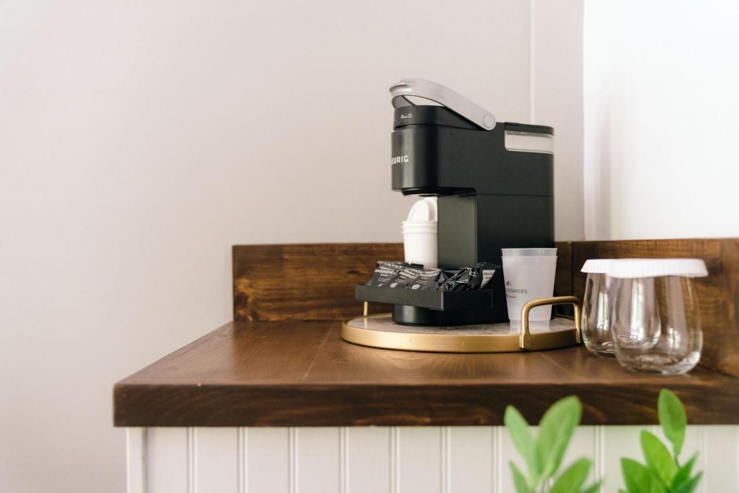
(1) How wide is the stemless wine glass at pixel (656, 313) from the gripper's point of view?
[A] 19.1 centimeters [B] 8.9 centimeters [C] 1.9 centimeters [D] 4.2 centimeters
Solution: [B] 8.9 centimeters
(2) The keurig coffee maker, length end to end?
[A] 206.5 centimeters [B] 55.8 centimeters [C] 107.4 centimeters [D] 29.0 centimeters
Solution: [D] 29.0 centimeters
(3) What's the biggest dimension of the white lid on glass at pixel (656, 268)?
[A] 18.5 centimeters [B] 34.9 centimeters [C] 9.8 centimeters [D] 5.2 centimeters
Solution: [C] 9.8 centimeters
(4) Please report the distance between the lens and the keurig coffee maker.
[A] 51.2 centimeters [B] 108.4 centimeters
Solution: [B] 108.4 centimeters
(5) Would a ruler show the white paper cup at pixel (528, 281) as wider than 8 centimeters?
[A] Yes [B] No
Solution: [B] No
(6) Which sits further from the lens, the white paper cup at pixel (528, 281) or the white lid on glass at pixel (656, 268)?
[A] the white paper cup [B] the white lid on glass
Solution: [A] the white paper cup
